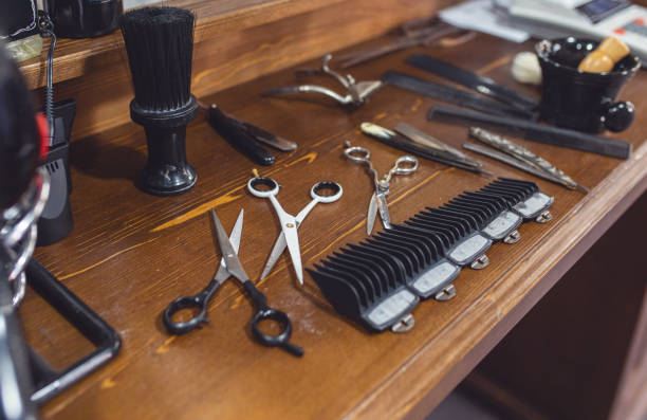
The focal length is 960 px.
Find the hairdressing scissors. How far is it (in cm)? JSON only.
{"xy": [247, 285], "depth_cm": 79.9}
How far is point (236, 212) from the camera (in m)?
0.905
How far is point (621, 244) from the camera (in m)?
1.345
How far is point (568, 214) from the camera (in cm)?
91.9
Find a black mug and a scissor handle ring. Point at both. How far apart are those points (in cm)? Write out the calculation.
Black mug: pixel (583, 88), depth ≈ 105.3 cm
Scissor handle ring: pixel (280, 336), depth ≈ 75.2 cm
Difference in the image plane ≈ 39.3 cm
Depth difference = 105.3 − 75.2 = 30.1 cm
Total distance = √(difference in the image plane² + depth difference²) = √(39.3² + 30.1²) = 49.5 cm
